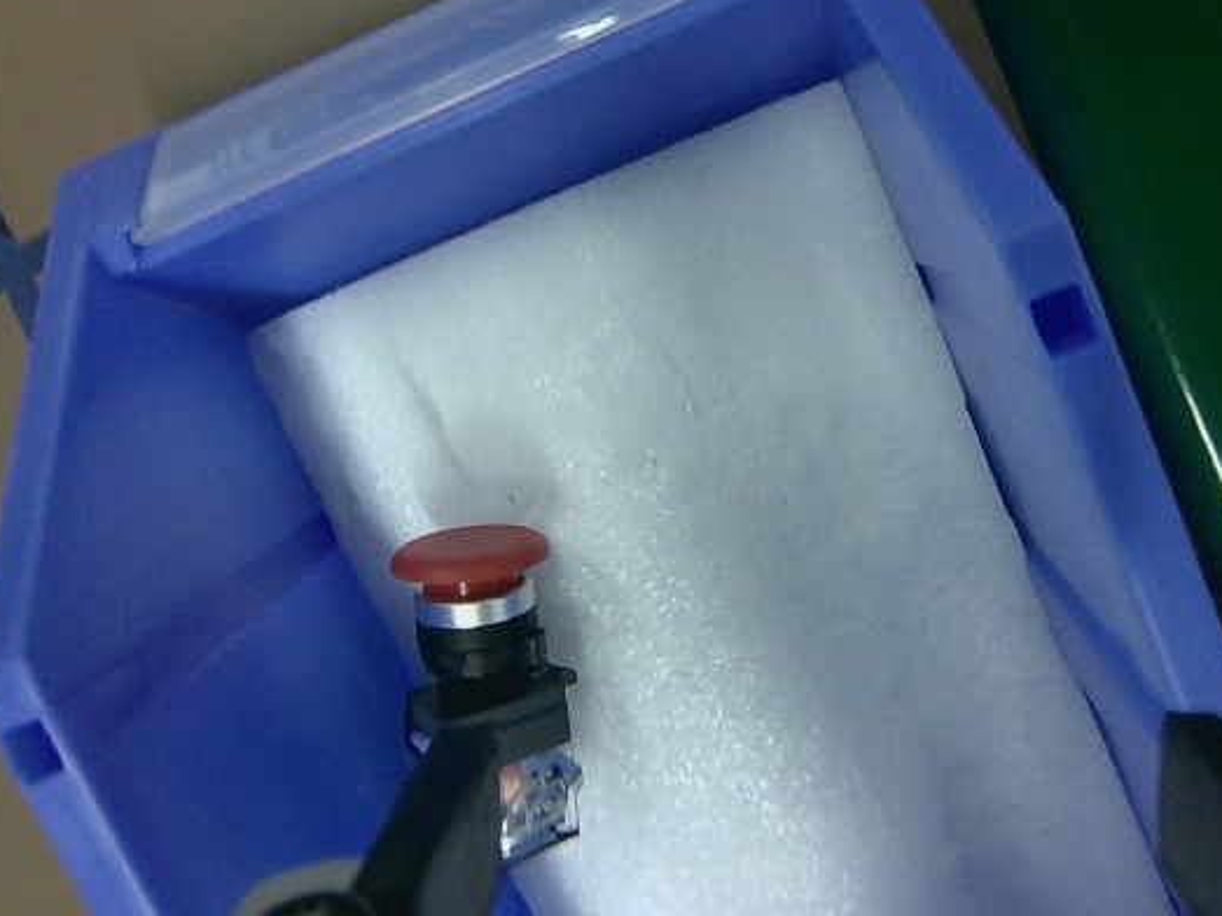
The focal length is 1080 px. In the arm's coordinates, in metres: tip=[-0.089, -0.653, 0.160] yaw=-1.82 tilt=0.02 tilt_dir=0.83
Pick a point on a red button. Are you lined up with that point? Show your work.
Red button: at (463, 564)
Spot straight below the gripper: (797, 530)
Gap right in the picture ≈ -0.078 m
Gap up in the picture ≈ 0.002 m
Picture right, in the arm's axes = (cos(yaw), sin(yaw)) = (cos(-1.82), sin(-1.82)) = (-0.247, -0.969)
Picture up, in the arm's axes = (-sin(yaw), cos(yaw)) = (0.969, -0.247)
Move = gap right × picture right + gap up × picture up = -0.078 × (-0.247, -0.969) + 0.002 × (0.969, -0.247) = (0.021, 0.075) m
Target = tip + move = (-0.089, -0.653) + (0.021, 0.075) = (-0.068, -0.578) m
Distance to move = √(0.021² + 0.075²) = 0.078 m
Lined up (within 0.02 m)? 0.078 ≥ 0.02, so no
